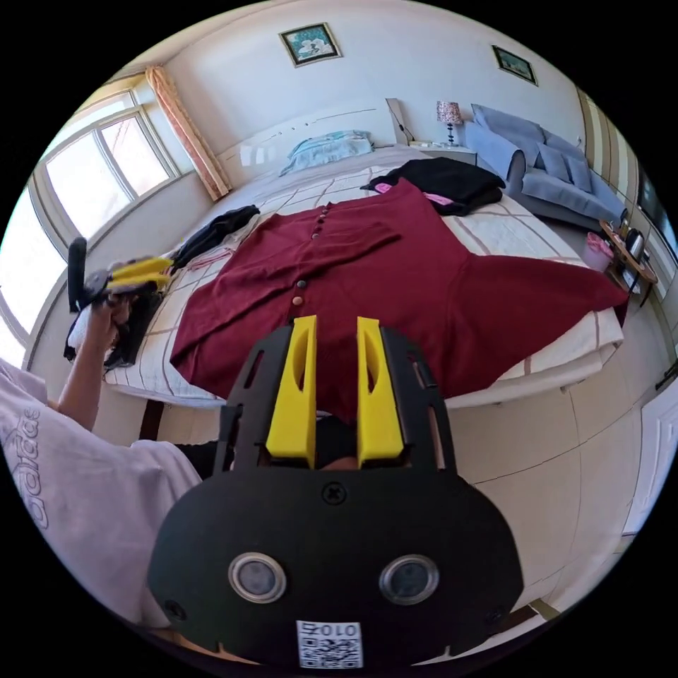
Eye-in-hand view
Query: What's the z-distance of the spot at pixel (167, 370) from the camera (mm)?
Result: 382
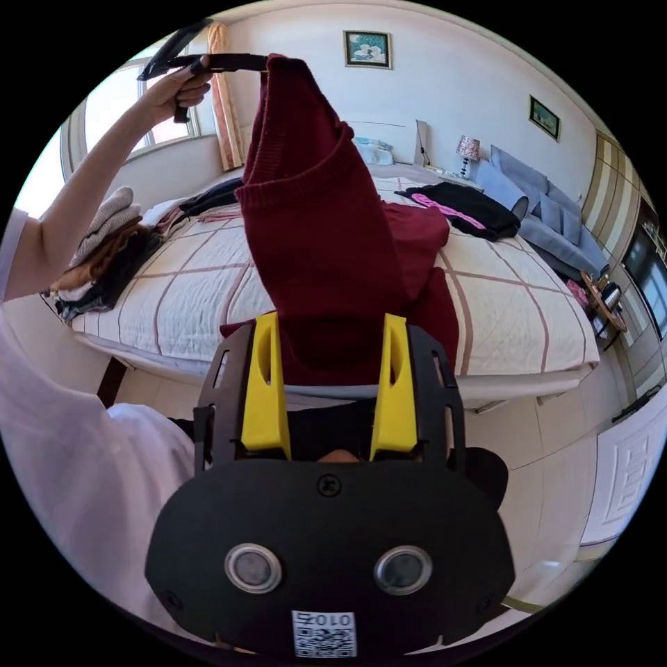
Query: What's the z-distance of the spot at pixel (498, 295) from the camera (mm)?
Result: 259
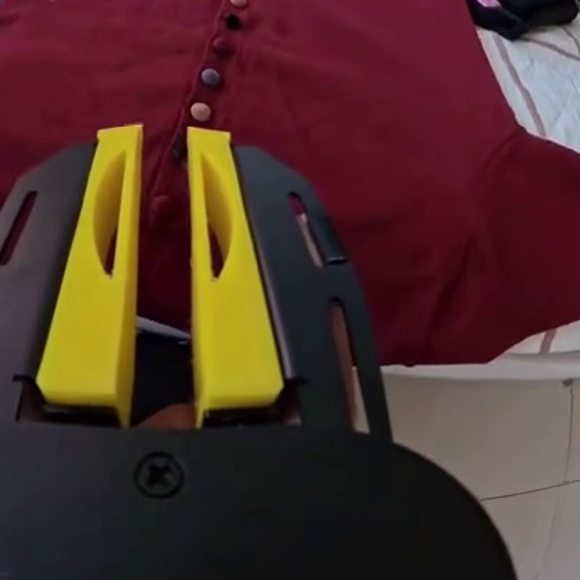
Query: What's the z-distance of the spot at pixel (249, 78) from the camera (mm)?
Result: 291
